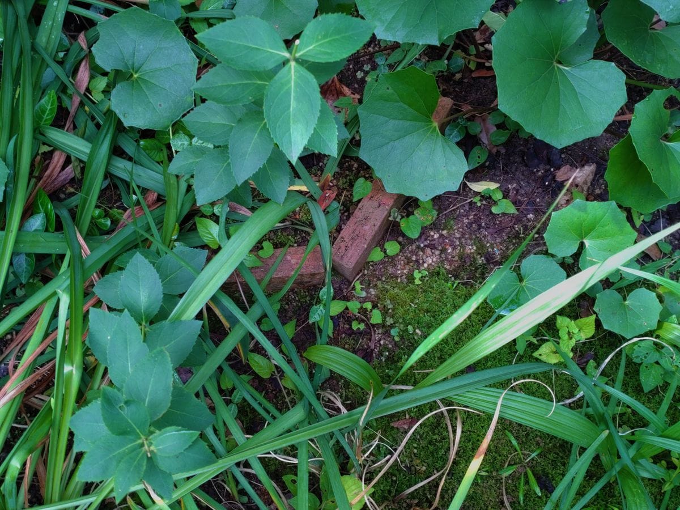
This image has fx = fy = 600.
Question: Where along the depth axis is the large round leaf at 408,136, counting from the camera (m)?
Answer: Close to 0.881 m.

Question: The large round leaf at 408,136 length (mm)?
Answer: around 190 mm

